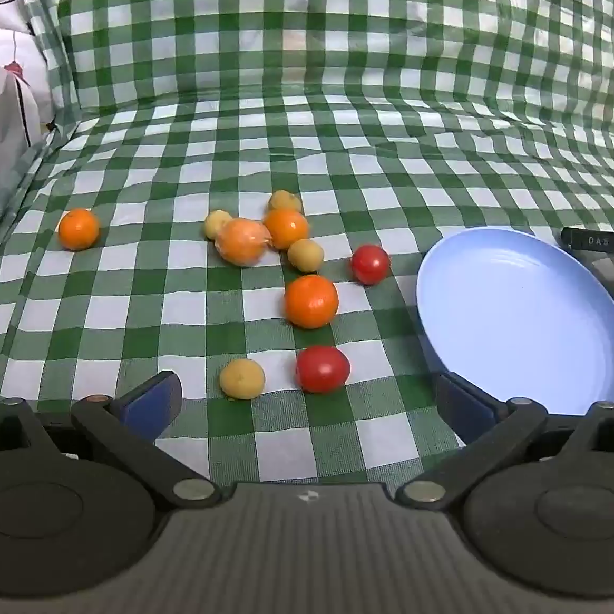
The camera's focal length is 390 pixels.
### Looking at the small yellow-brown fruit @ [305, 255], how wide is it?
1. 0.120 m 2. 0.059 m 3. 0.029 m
3

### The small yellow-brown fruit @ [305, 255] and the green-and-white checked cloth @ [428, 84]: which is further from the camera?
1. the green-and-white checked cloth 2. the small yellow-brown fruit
1

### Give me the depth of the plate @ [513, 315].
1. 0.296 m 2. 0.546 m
1

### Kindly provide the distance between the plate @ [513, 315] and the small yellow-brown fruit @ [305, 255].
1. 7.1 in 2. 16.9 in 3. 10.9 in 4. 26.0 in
1

